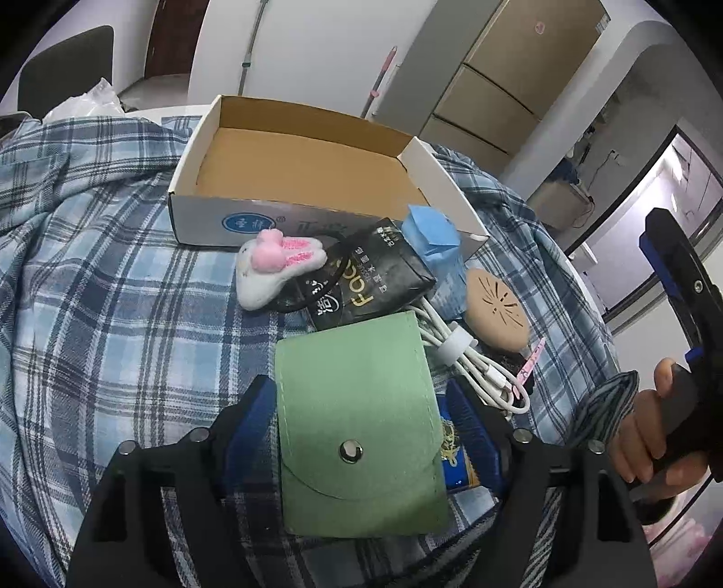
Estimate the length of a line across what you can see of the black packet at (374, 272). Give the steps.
Actual span ≈ 6.3 cm
Opposite edges: (307, 309), (414, 251)
Apparent span = sqrt((414 - 307)^2 + (309 - 251)^2) = 122 px
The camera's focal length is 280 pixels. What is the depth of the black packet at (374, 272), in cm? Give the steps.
Depth = focal length * actual span / apparent span = 280 * 6.3 / 122 = 14.5 cm
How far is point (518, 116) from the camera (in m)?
0.848
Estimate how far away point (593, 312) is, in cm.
36.7
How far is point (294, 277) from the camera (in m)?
0.141
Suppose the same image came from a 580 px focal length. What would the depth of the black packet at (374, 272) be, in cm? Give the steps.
Depth = focal length * actual span / apparent span = 580 * 6.3 / 122 = 30.0 cm
